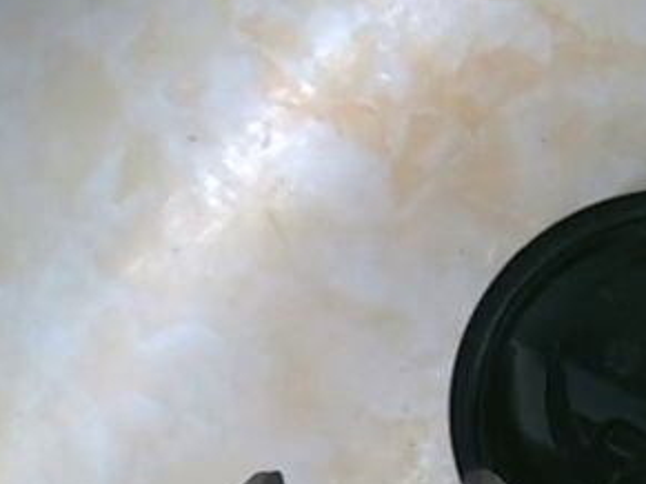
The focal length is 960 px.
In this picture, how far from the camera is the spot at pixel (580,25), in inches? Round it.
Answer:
9 in
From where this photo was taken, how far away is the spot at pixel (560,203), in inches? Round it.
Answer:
9 in
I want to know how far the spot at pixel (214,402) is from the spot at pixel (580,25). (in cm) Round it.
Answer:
13 cm
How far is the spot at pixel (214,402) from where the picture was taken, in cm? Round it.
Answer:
25 cm
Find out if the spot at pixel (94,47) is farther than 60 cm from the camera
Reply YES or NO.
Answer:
NO
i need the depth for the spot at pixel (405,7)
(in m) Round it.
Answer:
0.23 m
